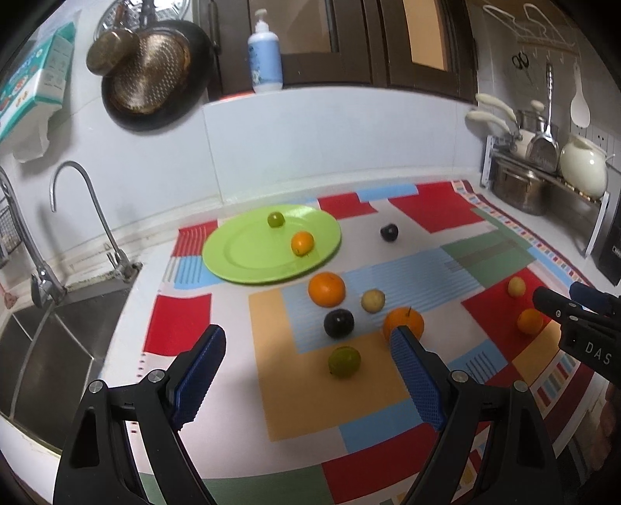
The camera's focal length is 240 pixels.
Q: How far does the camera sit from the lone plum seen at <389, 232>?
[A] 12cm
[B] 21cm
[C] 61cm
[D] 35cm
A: D
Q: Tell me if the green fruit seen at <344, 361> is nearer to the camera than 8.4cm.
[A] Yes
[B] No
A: B
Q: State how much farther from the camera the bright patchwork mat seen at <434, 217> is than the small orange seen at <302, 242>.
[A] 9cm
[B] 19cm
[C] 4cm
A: A
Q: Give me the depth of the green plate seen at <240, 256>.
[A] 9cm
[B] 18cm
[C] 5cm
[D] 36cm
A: D
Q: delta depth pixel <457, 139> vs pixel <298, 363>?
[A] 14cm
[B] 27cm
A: B
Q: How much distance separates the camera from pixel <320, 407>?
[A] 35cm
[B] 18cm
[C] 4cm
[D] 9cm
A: B
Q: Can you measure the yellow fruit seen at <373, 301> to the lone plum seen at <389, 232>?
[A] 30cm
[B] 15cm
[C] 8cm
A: B
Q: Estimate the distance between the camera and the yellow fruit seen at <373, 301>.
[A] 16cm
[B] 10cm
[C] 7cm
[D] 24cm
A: D
